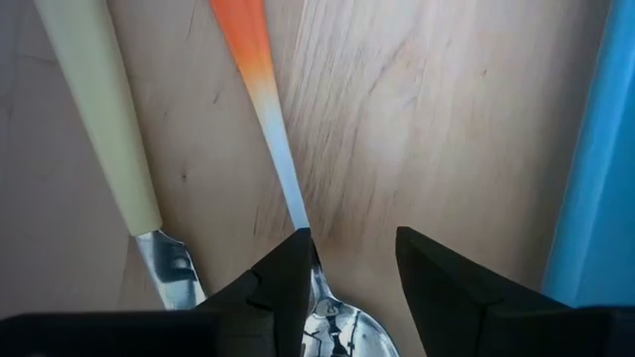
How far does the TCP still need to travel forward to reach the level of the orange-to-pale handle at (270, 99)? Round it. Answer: Approximately 1 cm.
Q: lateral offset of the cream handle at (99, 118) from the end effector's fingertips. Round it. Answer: Left 8 cm.
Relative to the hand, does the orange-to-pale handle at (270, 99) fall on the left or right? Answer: Left.
